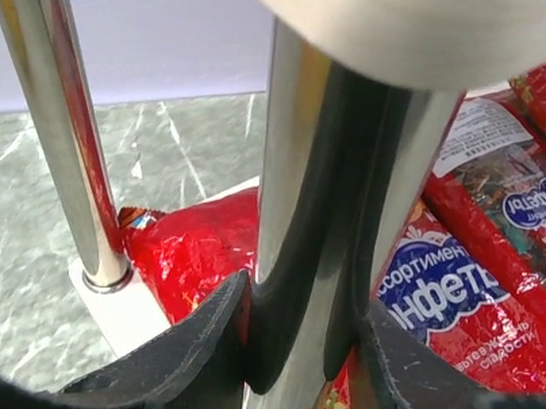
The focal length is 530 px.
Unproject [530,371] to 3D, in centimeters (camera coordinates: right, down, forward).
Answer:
(13.7, 9.0, 26.6)

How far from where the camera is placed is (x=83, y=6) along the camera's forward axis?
46.5cm

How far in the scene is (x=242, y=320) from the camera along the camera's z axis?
119mm

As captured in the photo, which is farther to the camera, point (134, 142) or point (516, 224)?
point (134, 142)

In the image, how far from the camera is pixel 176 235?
11.37 inches

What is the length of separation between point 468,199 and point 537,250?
5.2cm

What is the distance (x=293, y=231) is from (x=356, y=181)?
0.053 feet

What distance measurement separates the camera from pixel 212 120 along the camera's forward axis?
20.80 inches

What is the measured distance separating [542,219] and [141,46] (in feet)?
1.254

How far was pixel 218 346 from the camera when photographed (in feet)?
0.317

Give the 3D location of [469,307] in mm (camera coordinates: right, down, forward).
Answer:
(110, 58, 285)

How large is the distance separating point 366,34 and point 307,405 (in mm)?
114

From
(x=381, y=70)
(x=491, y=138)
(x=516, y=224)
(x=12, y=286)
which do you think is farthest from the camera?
(x=12, y=286)

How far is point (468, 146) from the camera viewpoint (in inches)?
14.00

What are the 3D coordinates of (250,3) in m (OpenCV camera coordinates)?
(-0.020, -0.188, 0.507)

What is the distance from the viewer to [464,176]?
1.114ft

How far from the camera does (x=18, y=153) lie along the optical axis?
478mm

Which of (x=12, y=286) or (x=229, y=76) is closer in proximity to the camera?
(x=12, y=286)

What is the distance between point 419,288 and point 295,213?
22.5 cm

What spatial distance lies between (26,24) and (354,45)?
18.6 centimetres

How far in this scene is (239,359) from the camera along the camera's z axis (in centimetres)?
10.3

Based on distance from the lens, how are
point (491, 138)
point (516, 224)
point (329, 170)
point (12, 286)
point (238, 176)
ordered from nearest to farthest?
point (329, 170) < point (516, 224) < point (491, 138) < point (12, 286) < point (238, 176)

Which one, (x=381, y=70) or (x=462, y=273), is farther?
(x=462, y=273)
